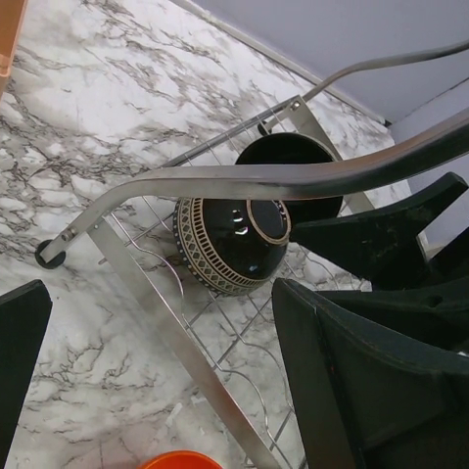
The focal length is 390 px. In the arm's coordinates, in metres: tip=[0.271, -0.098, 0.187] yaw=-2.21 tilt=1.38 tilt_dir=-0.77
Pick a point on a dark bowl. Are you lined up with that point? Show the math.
Dark bowl: pixel (230, 241)
Where the gripper would land if it went straight down: (33, 353)
Gap right in the picture ≈ 0.115 m
Gap up in the picture ≈ 0.084 m
Picture right, in the arm's axes = (cos(yaw), sin(yaw)) = (cos(-2.21), sin(-2.21)) = (-0.597, -0.803)
Picture up, in the arm's axes = (-sin(yaw), cos(yaw)) = (0.803, -0.597)
Move = gap right · picture right + gap up · picture up = 0.115 · (-0.597, -0.803) + 0.084 · (0.803, -0.597) = (-0.001, -0.142) m
Target = tip + move = (0.271, -0.098) + (-0.001, -0.142) = (0.270, -0.240) m
Length of the move = √((-0.001)² + (-0.142)²) = 0.142 m
Lined up (within 0.02 m)? 0.142 ≥ 0.02, so no
